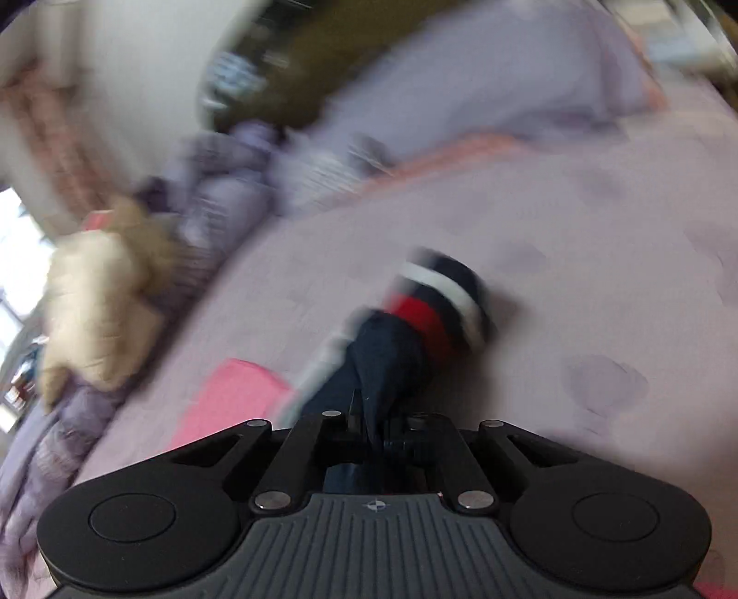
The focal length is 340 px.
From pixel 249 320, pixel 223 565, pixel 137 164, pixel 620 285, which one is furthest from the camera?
pixel 137 164

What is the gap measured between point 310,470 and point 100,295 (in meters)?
0.69

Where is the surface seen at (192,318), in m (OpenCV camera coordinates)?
(-0.401, -0.003, 0.685)

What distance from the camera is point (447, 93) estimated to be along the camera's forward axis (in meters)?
0.38

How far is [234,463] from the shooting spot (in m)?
0.07

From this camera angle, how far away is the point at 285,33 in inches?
25.94

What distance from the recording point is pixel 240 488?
2.55 inches

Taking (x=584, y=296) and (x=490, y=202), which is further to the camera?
(x=490, y=202)

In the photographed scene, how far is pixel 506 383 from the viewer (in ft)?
0.47

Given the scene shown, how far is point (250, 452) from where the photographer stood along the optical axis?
7.5 cm

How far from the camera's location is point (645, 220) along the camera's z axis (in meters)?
0.14

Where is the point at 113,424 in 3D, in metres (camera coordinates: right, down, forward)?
(-0.609, 0.243, 0.607)

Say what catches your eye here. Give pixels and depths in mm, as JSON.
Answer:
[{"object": "sleeve", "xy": [382, 363], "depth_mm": 124}]

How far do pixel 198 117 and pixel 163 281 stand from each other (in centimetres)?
103.7

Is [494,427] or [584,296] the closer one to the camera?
[494,427]

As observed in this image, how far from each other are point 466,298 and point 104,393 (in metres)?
0.81

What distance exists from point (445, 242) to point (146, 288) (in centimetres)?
65.8

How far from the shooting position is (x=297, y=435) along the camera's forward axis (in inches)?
3.25
